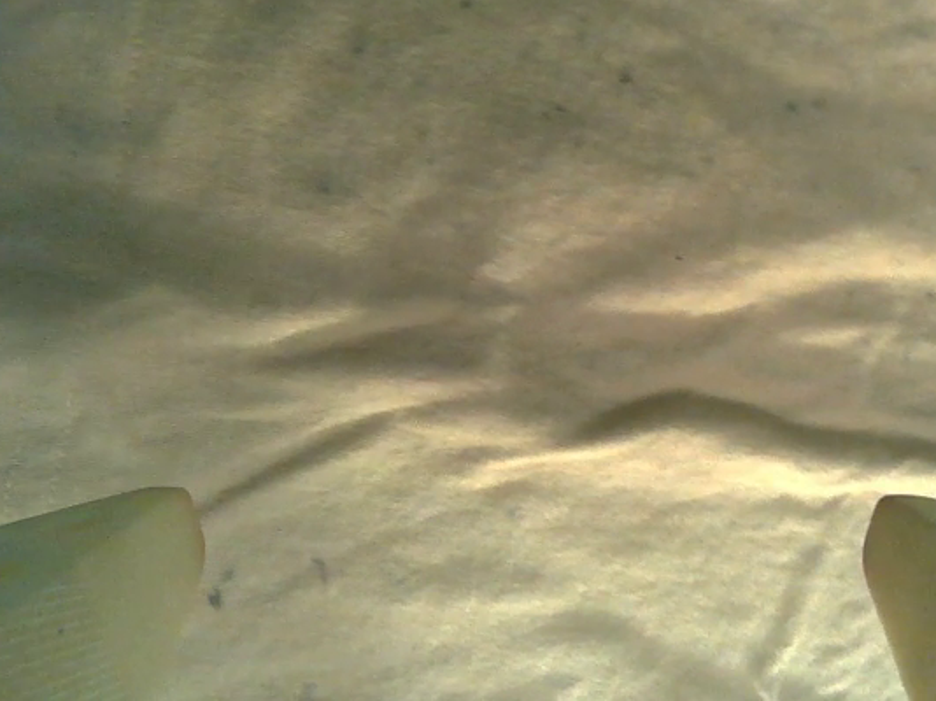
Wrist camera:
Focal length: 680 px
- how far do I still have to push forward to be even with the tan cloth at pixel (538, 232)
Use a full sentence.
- Along the gripper's pointing direction, the tan cloth at pixel (538, 232) lies ahead of the fingertips by 64 mm.
